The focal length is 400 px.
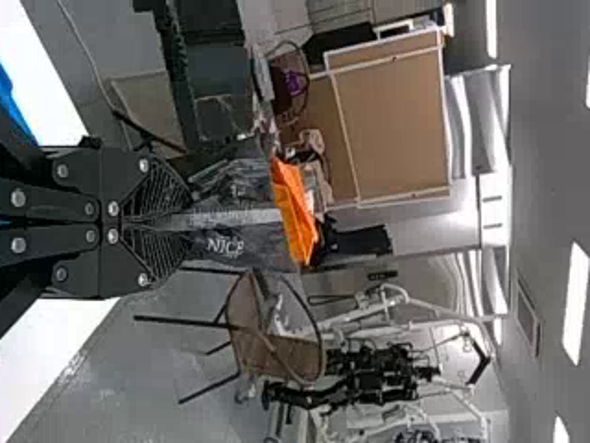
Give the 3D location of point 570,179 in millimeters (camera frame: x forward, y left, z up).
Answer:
(3333, -2402, 363)

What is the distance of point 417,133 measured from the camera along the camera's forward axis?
11.610ft

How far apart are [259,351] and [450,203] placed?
406.5cm

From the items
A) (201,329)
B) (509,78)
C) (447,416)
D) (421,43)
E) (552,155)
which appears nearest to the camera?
(201,329)

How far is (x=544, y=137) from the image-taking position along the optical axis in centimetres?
366.0

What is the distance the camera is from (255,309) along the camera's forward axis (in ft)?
7.055

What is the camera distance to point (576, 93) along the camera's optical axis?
3.076 metres

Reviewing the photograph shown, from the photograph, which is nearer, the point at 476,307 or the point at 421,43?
the point at 421,43

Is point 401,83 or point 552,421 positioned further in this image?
point 552,421

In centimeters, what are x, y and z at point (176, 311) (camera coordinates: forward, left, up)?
(228.1, 66.2, -50.1)

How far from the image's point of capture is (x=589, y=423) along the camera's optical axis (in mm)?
3573

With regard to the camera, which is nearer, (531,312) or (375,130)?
(375,130)

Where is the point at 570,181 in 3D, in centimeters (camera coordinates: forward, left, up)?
(333.7, -240.5, 34.7)

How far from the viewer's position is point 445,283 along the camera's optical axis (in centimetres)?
524.2

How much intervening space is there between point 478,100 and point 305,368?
3.628 meters

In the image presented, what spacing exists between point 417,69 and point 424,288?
3033 millimetres

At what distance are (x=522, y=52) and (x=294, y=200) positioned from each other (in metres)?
3.742

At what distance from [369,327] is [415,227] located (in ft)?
5.477

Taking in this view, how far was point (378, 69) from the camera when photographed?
3.317 meters

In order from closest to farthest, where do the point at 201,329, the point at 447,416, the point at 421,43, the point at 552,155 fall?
1. the point at 201,329
2. the point at 421,43
3. the point at 552,155
4. the point at 447,416

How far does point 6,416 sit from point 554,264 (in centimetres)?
447.3

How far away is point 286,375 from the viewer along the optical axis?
1900mm

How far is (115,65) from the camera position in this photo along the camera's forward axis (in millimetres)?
2099
